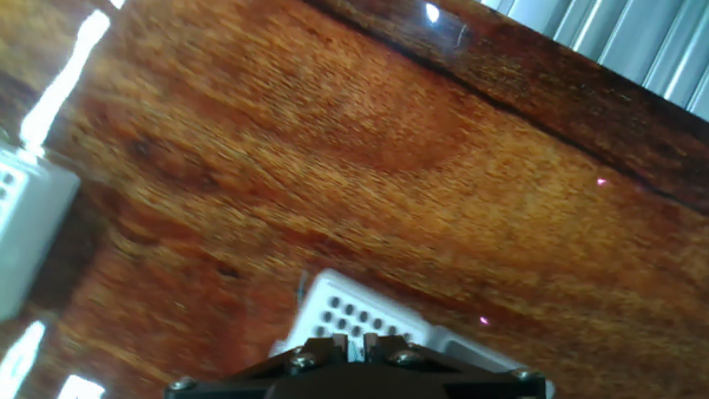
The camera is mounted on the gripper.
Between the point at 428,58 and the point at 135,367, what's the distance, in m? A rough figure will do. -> 0.32
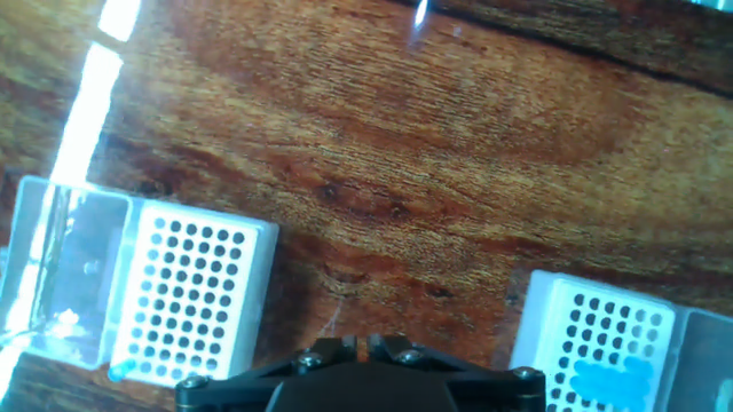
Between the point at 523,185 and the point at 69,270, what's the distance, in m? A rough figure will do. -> 0.36
